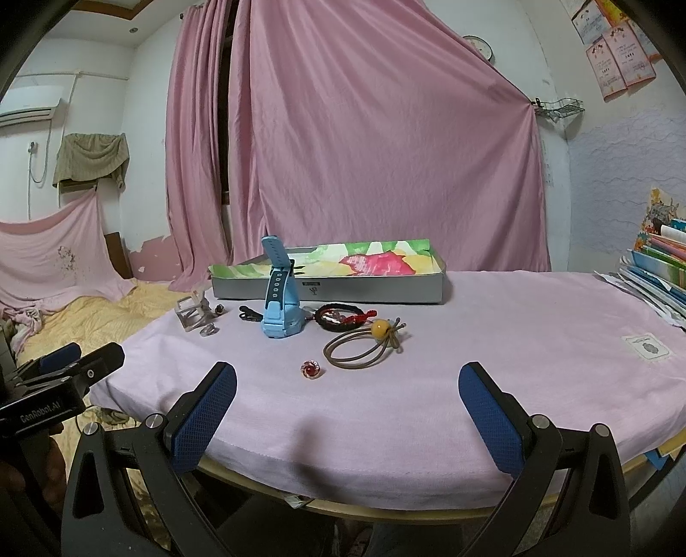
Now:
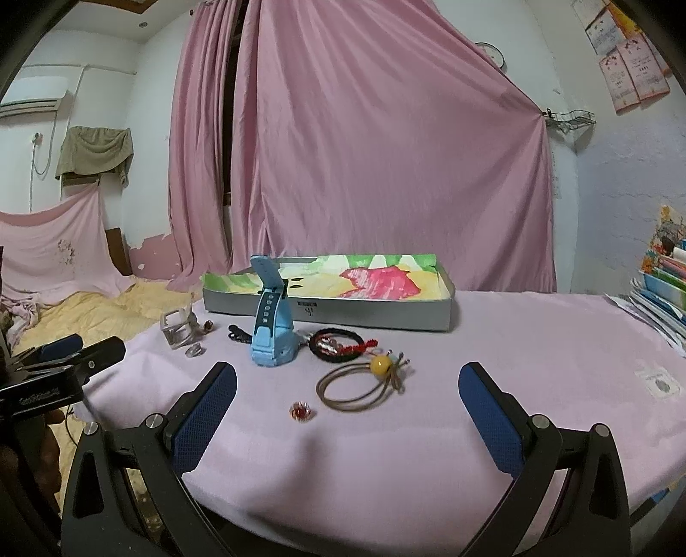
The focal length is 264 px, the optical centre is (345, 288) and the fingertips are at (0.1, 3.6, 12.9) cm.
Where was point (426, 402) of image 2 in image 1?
[422, 359]
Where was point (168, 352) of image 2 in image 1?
[183, 334]
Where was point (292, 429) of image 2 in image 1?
[305, 386]
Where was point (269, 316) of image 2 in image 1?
[279, 291]
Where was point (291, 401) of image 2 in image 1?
[302, 361]
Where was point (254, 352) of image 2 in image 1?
[265, 325]
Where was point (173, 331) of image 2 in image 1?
[186, 316]
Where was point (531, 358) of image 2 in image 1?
[520, 326]
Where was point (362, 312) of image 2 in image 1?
[361, 289]
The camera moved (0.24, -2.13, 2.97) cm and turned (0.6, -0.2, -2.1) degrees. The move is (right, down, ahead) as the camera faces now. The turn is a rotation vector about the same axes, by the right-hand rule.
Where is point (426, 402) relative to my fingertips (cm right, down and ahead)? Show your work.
In image 1: (422, 359)
Lens distortion: too large to triangulate
Estimated depth: about 17.6 cm
Right of the camera: about 6.0 cm
Down from the camera: about 8.4 cm
Offset = (right, down, depth) - fingertips = (6.0, 8.4, 17.6) - (0.1, 3.6, 12.9) = (5.9, 4.8, 4.7) cm
Is that point where the fingertips would close? no
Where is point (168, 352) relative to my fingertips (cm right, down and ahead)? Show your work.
In image 1: (183, 334)
Lens distortion: too large to triangulate
Estimated depth: about 24.0 cm
Right of the camera: about -19.7 cm
Down from the camera: about 7.1 cm
Offset = (right, down, depth) - fingertips = (-19.7, 7.1, 24.0) - (0.1, 3.6, 12.9) = (-19.8, 3.5, 11.1) cm
Is that point where the fingertips would close? no
